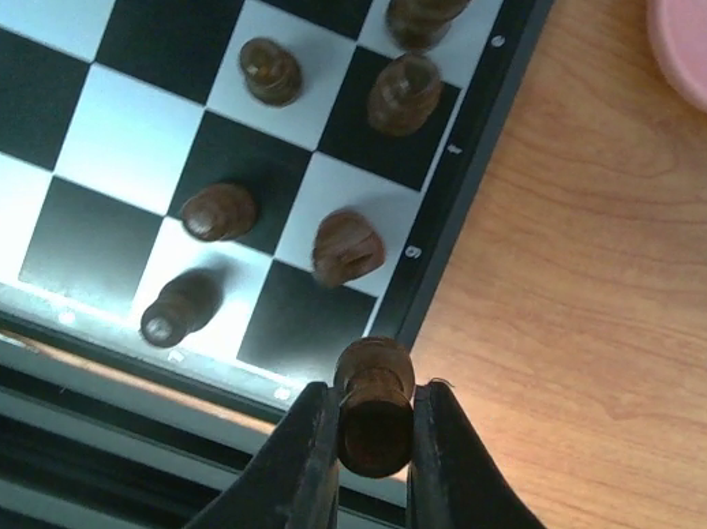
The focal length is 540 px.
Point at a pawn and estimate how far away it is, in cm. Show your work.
Location: (404, 96)
Edge pixels: (377, 81), (433, 109)
Size in the image = sqrt((433 - 377)^2 + (109 - 81)^2) = 63 px
Actual size: about 1.4 cm
Distance = focal length * actual size / size in the image = 540 * 1.4 / 63 = 12.0 cm
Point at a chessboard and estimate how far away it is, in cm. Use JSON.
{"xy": [94, 21], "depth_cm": 14.0}
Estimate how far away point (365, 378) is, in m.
0.101
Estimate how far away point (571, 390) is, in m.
0.178
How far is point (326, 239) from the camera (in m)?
0.128
